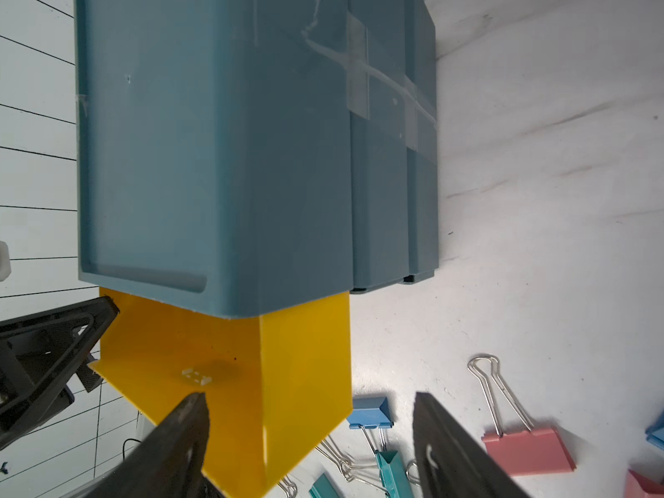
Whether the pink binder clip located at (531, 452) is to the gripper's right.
yes
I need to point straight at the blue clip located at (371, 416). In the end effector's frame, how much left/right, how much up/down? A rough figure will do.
You'd move 62 millimeters right and 182 millimeters down.
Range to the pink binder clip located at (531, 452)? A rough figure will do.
I'd say 208 millimeters.
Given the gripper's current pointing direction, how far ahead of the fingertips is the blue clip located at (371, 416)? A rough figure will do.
Approximately 122 millimeters.
